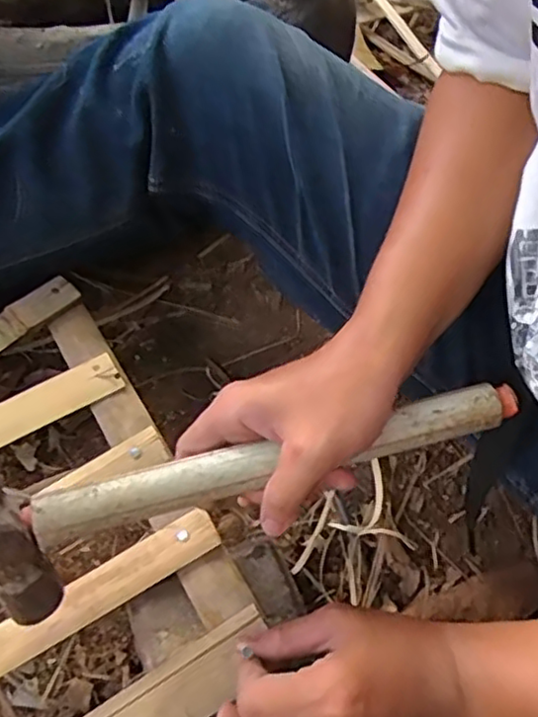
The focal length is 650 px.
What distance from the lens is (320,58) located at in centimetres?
44.1

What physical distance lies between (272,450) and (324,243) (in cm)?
15.9

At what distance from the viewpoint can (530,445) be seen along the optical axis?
0.382m

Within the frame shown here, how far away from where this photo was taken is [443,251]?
348mm

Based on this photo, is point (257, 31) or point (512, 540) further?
point (512, 540)

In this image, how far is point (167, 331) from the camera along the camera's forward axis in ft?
2.033

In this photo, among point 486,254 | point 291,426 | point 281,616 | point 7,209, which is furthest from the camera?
point 7,209

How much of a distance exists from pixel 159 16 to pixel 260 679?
0.432 m

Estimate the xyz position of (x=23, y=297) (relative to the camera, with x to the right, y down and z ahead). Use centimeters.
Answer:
(-19.4, -4.9, 51.4)

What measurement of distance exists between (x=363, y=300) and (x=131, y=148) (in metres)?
0.218

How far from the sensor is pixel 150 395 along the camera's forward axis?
1.896ft

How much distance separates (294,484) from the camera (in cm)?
31.7

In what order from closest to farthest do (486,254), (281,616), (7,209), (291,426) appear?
(291,426)
(486,254)
(281,616)
(7,209)

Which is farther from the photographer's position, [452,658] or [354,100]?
[354,100]

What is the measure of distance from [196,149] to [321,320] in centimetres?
15.3

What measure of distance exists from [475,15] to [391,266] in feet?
0.468

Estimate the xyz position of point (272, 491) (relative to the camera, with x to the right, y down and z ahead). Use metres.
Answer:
(0.002, 0.066, 0.328)

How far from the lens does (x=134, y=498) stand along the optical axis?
1.099 feet

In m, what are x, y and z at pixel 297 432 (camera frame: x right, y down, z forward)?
(0.014, 0.035, 0.317)

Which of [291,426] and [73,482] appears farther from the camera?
[73,482]

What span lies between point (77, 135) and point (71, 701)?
1.220 ft

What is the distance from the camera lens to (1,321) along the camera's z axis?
1.644 ft

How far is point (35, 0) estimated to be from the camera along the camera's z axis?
2.655 feet
